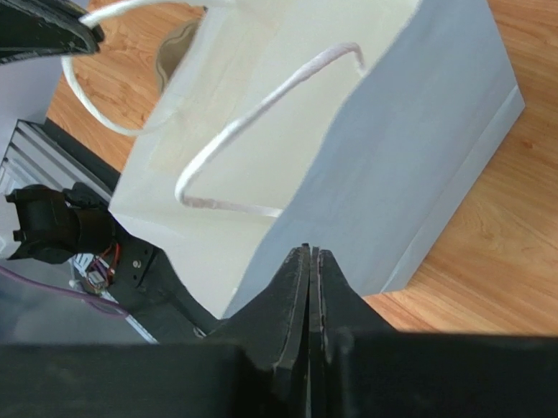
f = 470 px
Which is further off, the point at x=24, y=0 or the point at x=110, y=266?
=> point at x=110, y=266
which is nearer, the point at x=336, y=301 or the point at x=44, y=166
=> point at x=336, y=301
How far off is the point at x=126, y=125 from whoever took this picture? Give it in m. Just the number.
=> 0.692
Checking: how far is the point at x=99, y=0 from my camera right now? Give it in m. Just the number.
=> 0.743
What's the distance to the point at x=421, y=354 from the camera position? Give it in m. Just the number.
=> 0.033
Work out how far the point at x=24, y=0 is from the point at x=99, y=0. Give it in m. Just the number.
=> 0.634
